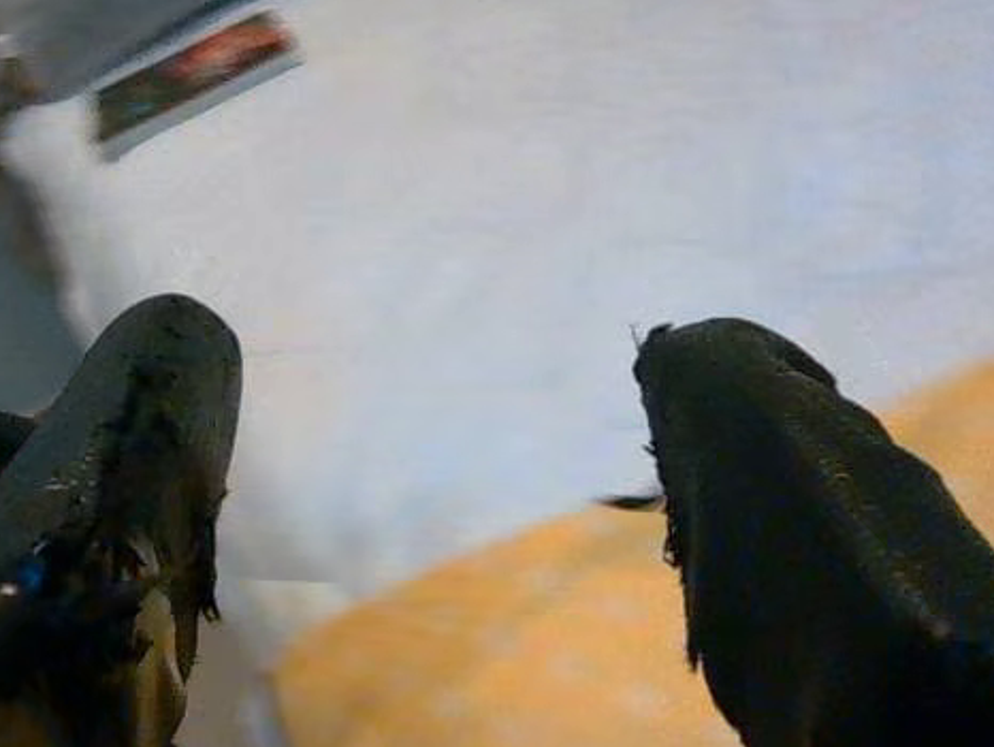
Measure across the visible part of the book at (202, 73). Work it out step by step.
Real span: about 20.4 cm
Endpoints: (97, 129), (286, 29)
Span in the image = sqrt((286 - 97)^2 + (129 - 29)^2) = 214 px
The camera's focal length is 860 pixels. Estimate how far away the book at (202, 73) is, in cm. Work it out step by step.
Depth = focal length * real span / span in the image = 860 * 20.4 / 214 = 82.0 cm
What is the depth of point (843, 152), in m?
0.435
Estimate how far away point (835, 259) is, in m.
0.383
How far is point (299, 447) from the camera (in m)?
0.428
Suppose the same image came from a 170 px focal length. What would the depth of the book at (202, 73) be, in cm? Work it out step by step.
Depth = focal length * real span / span in the image = 170 * 20.4 / 214 = 16.2 cm
